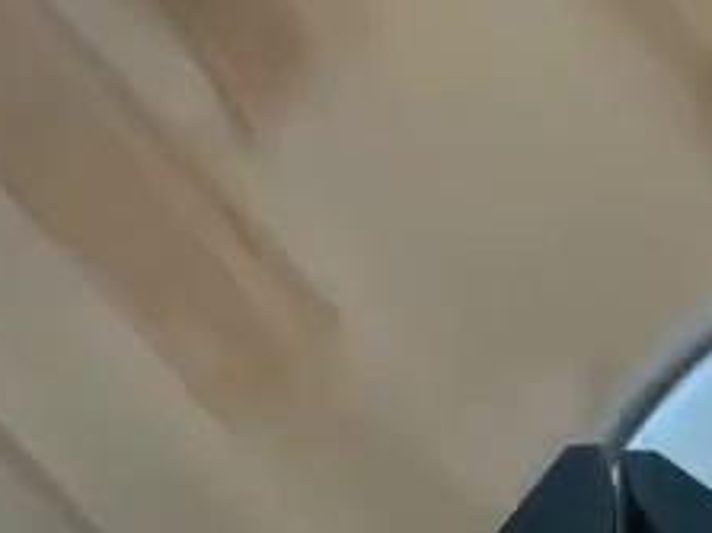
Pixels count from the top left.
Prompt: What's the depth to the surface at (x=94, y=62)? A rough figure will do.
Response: The depth is 28 cm.

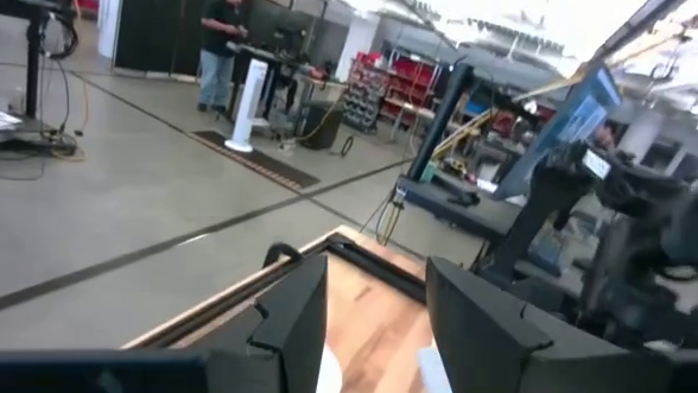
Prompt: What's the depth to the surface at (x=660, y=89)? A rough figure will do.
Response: The depth is 409 cm.

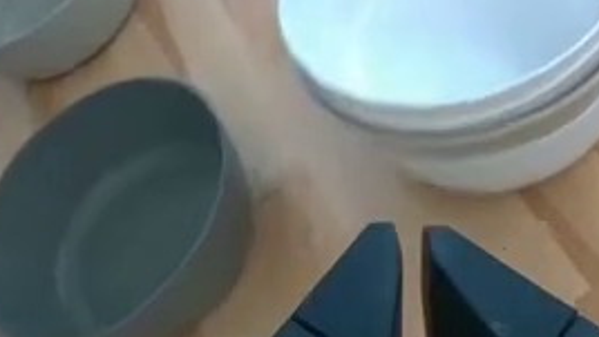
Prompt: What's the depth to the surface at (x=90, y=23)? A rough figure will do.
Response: The depth is 53 cm.

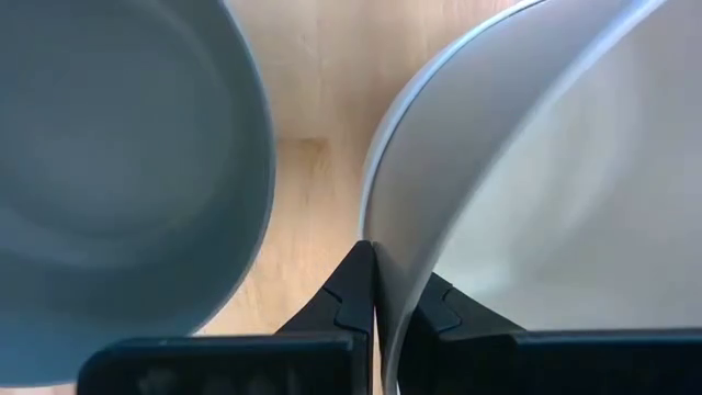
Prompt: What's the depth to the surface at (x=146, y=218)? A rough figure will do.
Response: The depth is 16 cm.

